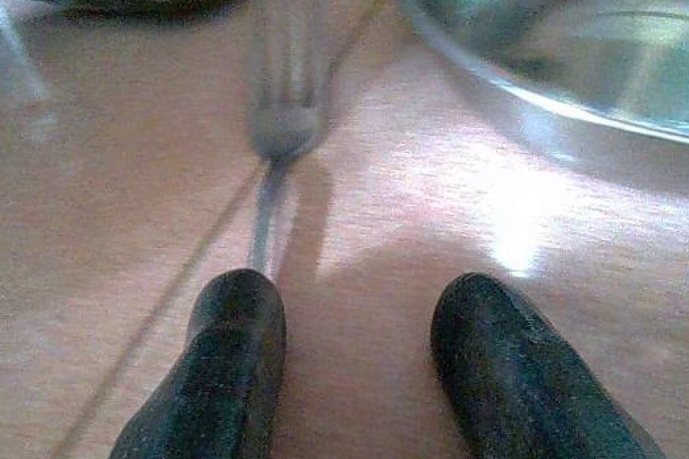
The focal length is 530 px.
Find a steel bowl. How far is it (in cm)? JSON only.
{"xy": [615, 24], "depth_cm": 15.2}
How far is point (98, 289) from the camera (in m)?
0.115
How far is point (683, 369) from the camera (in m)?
0.088
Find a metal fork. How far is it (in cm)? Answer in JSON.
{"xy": [288, 106], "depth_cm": 14.9}
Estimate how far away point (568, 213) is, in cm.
11.6
